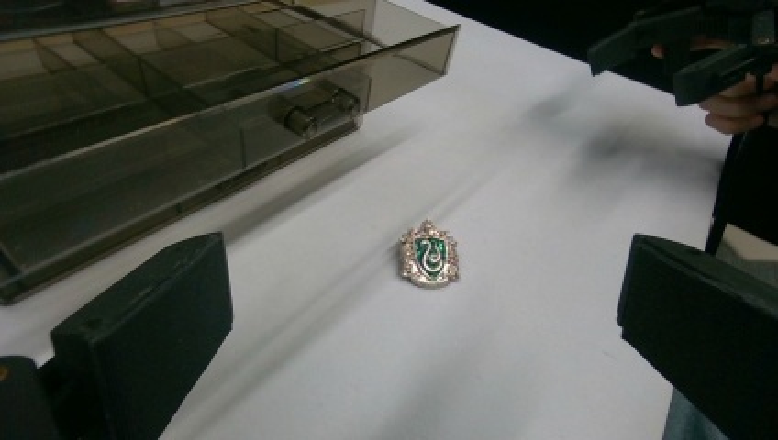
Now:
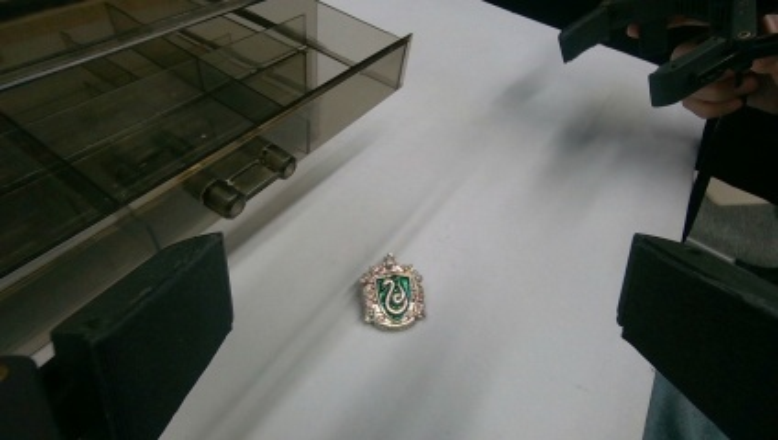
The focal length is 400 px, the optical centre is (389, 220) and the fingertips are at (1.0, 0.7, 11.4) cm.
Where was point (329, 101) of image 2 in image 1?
[387, 68]
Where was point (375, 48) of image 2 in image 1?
[425, 32]
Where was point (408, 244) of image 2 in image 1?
[444, 217]
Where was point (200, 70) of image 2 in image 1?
[278, 41]
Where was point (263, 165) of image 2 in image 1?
[333, 104]
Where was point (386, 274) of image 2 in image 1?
[423, 236]
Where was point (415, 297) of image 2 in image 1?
[450, 260]
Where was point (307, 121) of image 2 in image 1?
[369, 79]
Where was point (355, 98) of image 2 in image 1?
[407, 73]
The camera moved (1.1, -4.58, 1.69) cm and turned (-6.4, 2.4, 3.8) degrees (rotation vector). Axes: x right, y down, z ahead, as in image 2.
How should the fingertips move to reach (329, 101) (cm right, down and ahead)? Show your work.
Match in image 1: (387, 68)
Lens distortion: small
With the camera's turn undone = (387, 68) rotated by (6.4, -2.4, -3.8) degrees = (358, 15)
Shift in y = 15 - 101 = -86 px
Pixels from centre = 15 - 220 = -205 px
Depth = (focal length · move down - pixels from centre · move ahead) / shift = (400 · (-4.58) - (-205) · 1.69) / (-86) = (-1832 - (-346.45)) / (-86) = -1485.55 / (-86) = 17.3 cm
Right of the camera = (x - centre x) · depth / focal length = (329 - 389) · 17.3 / 400 = -2.6 cm
Down from the camera = (y - centre y) · depth / focal length = (101 - 220) · 17.3 / 400 = -5.1 cm
From the fingertips = (right, down, depth) - fingertips = (-2.6, -5.1, 17.3) - (1.0, 0.7, 11.4) = (-3.6, -5.8, 5.9) cm
If I closed now, would that point be between the fingertips? no
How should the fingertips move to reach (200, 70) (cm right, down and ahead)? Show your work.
Match in image 1: (278, 41)
Lens distortion: small
With the camera's turn undone = (278, 41) rotated by (6.4, -2.4, -3.8) degrees = (238, -10)
Shift in y = -10 - 70 = -80 px
Pixels from centre = -10 - 220 = -230 px
Depth = (focal length · move down - pixels from centre · move ahead) / shift = (400 · (-4.58) - (-230) · 1.69) / (-80) = (-1832 - (-388.7)) / (-80) = -1443.3 / (-80) = 18.0 cm
Right of the camera = (x - centre x) · depth / focal length = (200 - 389) · 18.0 / 400 = -8.5 cm
Down from the camera = (y - centre y) · depth / focal length = (70 - 220) · 18.0 / 400 = -6.8 cm
From the fingertips = (right, down, depth) - fingertips = (-8.5, -6.8, 18.0) - (1.0, 0.7, 11.4) = (-9.5, -7.5, 6.6) cm
If I closed now, would that point be between the fingertips? no
